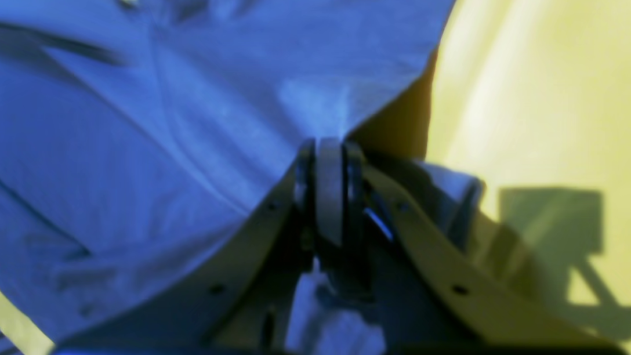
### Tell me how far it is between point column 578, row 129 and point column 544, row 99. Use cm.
Approximately 2.2 centimeters.

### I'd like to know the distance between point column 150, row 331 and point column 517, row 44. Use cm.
Approximately 19.4 centimeters.

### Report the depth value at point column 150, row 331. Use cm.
Approximately 5.0 centimeters.

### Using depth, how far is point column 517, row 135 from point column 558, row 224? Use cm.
Approximately 5.0 centimeters.

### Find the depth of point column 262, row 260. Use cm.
Approximately 6.7 centimeters.

